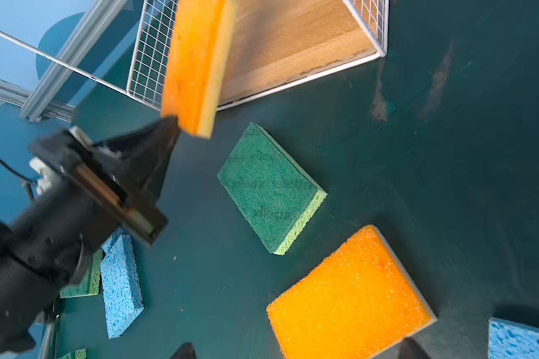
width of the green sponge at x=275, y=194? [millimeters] 72 mm
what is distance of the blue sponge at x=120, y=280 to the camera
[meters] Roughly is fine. 0.43 m
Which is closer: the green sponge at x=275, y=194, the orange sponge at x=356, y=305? the orange sponge
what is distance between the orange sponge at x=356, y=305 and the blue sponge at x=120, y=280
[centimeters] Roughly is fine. 38 cm
